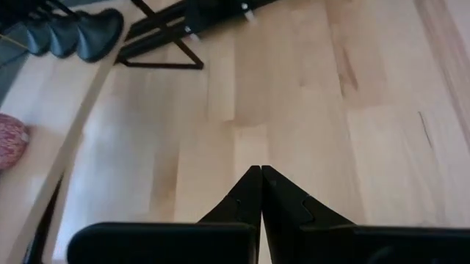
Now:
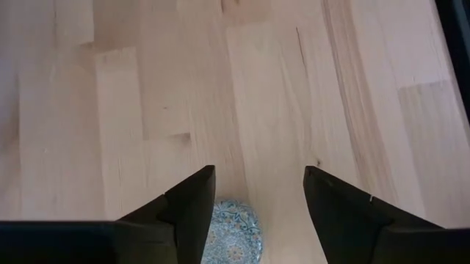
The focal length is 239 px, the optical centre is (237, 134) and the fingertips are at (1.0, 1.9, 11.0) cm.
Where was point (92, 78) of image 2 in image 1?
[231, 147]
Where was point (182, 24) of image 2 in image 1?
[306, 106]
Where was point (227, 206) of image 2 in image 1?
out of view
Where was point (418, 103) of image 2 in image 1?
out of view
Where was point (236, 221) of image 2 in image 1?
out of view
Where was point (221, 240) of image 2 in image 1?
out of view
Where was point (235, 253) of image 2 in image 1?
out of view
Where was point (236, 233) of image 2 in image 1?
out of view
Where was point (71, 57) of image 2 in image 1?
[216, 131]
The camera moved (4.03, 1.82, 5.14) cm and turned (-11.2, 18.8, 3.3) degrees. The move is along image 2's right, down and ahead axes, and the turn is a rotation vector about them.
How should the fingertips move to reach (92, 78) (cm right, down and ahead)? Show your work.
Same point in image 1: (231, 147)
Lens distortion: small
Corrected for the turn = (231, 147) rotated by (11.2, -18.8, -3.3) degrees = (148, 102)
Parallax in x = 148 - 92 = 56 px
Pixels from centre = 148 - 237 = -89 px
Depth = (focal length * move right - pixels from centre * move ahead) / parallax = (239 * 4.03 - (-89) * 5.14) / 56 = (963.17 - (-457.46)) / 56 = 1420.63 / 56 = 25.4 cm
Right of the camera: about -15.6 cm
Down from the camera: about -6.0 cm
Offset = (right, down, depth) - fingertips = (-15.6, -6.0, 25.4) - (1.0, 1.9, 11.0) = (-16.6, -7.9, 14.4) cm
Is that point where the fingertips would close? no
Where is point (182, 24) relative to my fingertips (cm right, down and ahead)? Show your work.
Same point in image 1: (306, 106)
Lens distortion: small
Corrected for the turn = (306, 106) rotated by (11.2, -18.8, -3.3) degrees = (224, 57)
Parallax in x = 224 - 182 = 42 px
Pixels from centre = 224 - 237 = -13 px
Depth = (focal length * move right - pixels from centre * move ahead) / parallax = (239 * 4.03 - (-13) * 5.14) / 42 = (963.17 - (-66.82)) / 42 = 1029.99 / 42 = 24.5 cm
Right of the camera = (x - centre x) * depth / focal length = (182 - 237) * 24.5 / 239 = -5.6 cm
Down from the camera = (y - centre y) * depth / focal length = (24 - 134) * 24.5 / 239 = -11.3 cm
Offset = (right, down, depth) - fingertips = (-5.6, -11.3, 24.5) - (1.0, 1.9, 11.0) = (-6.6, -13.2, 13.5) cm
Is that point where the fingertips would close? no
